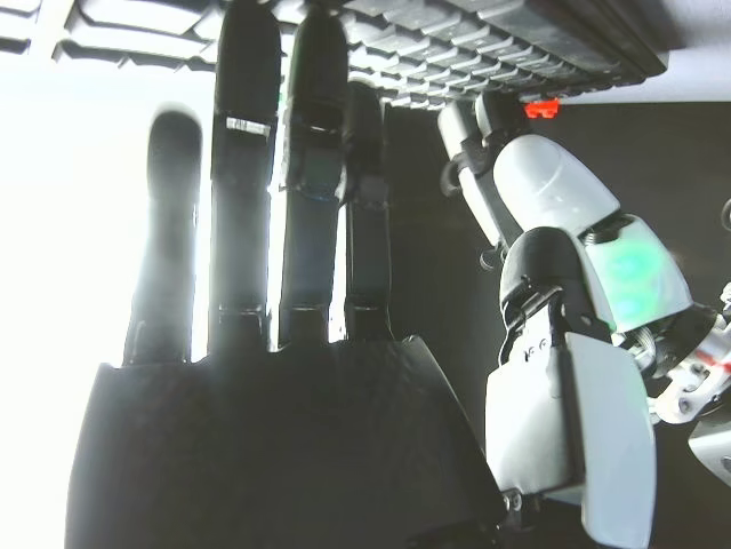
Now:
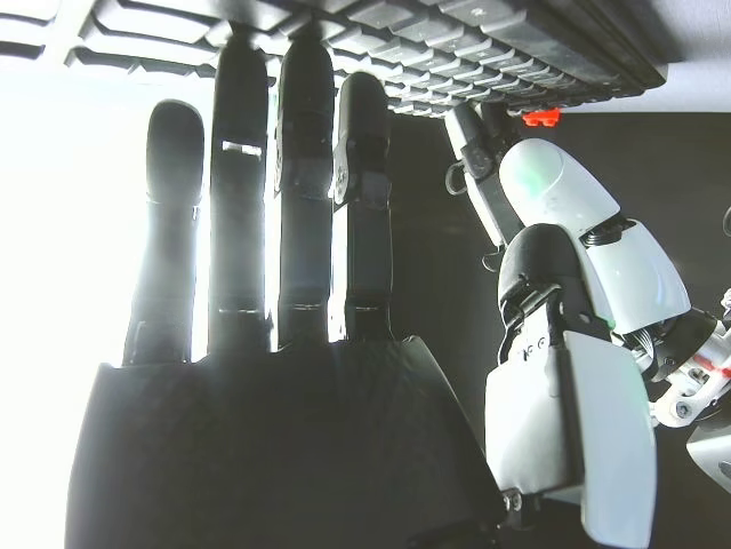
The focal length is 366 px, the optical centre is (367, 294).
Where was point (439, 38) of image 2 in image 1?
[435, 25]
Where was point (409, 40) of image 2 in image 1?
[404, 28]
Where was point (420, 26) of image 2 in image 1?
[416, 13]
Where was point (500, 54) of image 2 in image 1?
[499, 41]
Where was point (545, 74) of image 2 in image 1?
[544, 63]
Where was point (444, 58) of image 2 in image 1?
[441, 47]
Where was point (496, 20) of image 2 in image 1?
[494, 5]
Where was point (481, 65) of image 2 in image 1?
[479, 54]
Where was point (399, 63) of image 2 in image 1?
[395, 53]
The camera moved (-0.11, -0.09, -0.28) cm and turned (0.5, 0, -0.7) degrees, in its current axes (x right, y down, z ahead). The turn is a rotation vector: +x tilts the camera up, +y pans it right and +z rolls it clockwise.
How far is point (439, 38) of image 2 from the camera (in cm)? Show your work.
Match in image 1: (435, 25)
Lens distortion: too large to triangulate
Depth ≈ 12.1 cm
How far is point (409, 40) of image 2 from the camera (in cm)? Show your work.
Match in image 1: (404, 28)
Lens distortion: too large to triangulate
Depth ≈ 12.3 cm
